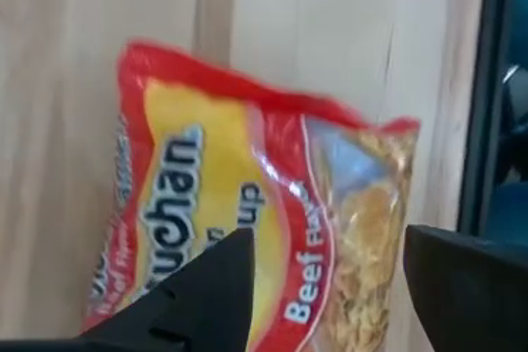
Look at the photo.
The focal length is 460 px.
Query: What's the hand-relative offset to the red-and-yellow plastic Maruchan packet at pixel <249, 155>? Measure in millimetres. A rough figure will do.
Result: 23 left, then 8 up, then 47 forward
